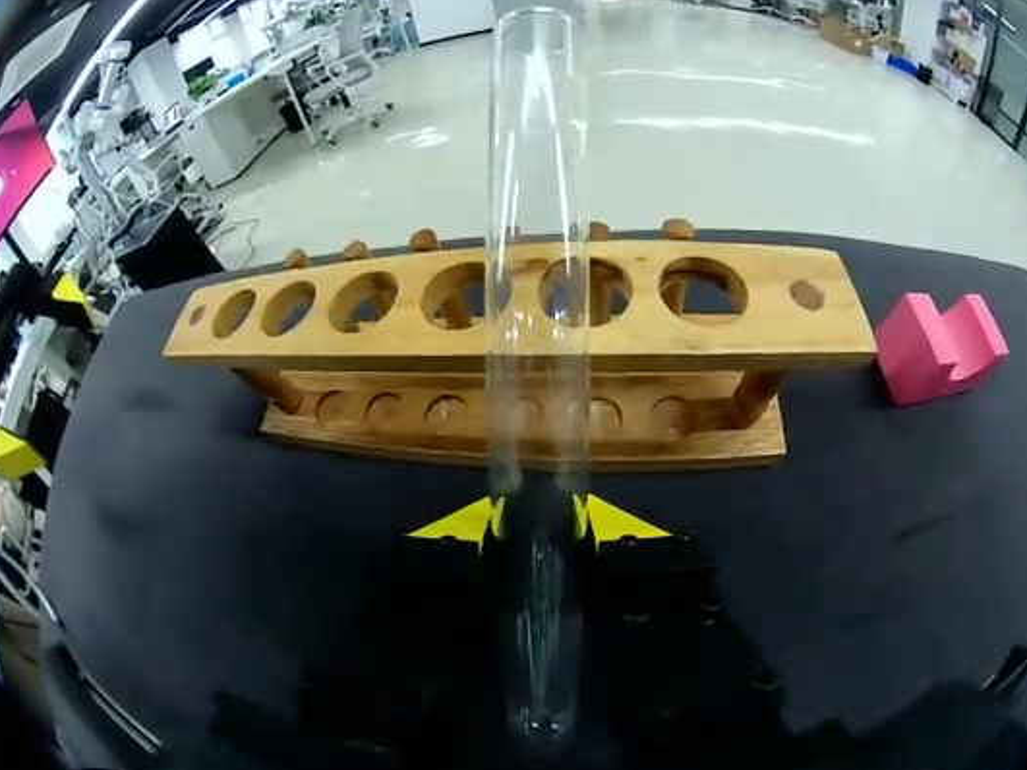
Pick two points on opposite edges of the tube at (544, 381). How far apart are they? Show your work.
Real span ≈ 2.1 cm
Edge pixels: (486, 381), (588, 381)
Span in pixels = 588 - 486 = 102 px
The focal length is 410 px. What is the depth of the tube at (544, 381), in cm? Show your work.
Depth = focal length * real span / span in pixels = 410 * 2.1 / 102 = 8.4 cm
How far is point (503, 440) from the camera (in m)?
0.08
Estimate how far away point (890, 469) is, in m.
0.13
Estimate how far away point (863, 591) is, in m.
0.11
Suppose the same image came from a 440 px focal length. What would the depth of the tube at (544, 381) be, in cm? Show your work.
Depth = focal length * real span / span in pixels = 440 * 2.1 / 102 = 9.1 cm
